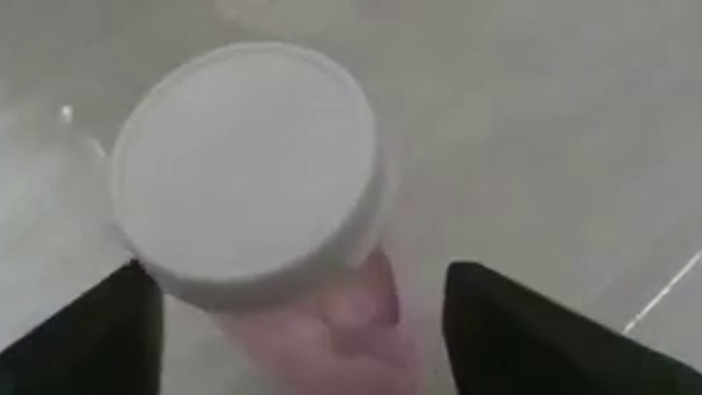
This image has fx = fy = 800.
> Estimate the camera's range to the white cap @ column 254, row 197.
Somewhere near 3.0 in.
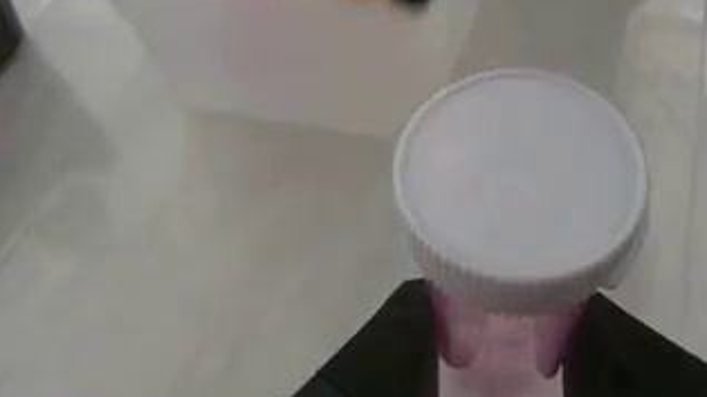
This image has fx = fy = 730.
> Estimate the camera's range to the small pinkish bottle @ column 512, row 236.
Somewhere near 2.8 in.
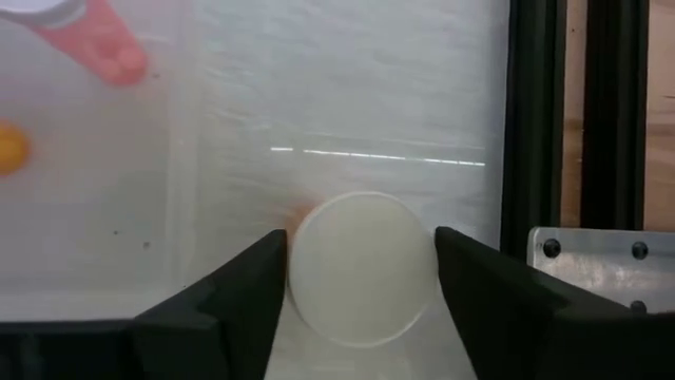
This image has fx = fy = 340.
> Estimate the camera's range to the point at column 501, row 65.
Somewhere near 7.2 in.
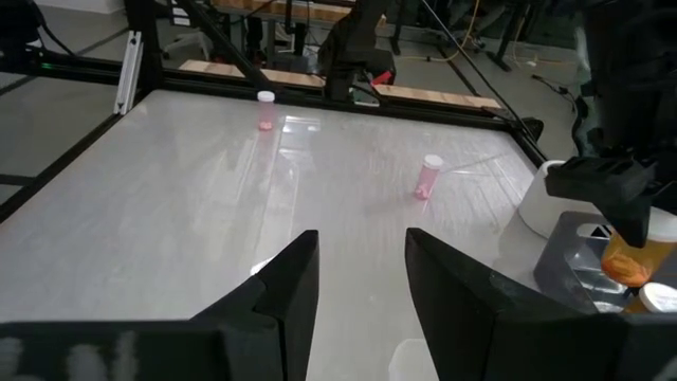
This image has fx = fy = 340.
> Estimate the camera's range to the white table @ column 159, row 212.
Somewhere near 15.9 in.
